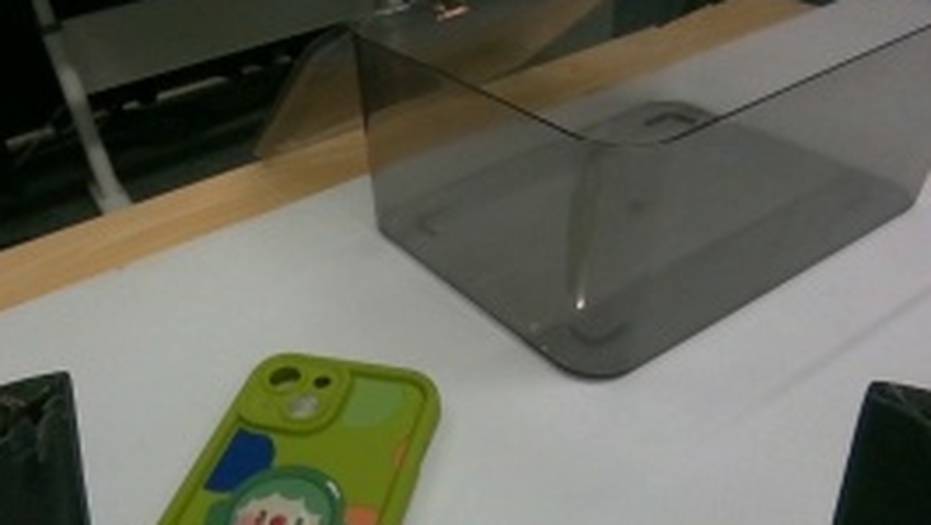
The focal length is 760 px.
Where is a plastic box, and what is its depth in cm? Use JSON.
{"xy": [540, 71], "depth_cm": 43.0}
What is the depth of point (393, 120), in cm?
32.0
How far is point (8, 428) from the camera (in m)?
0.07
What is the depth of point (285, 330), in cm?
33.1
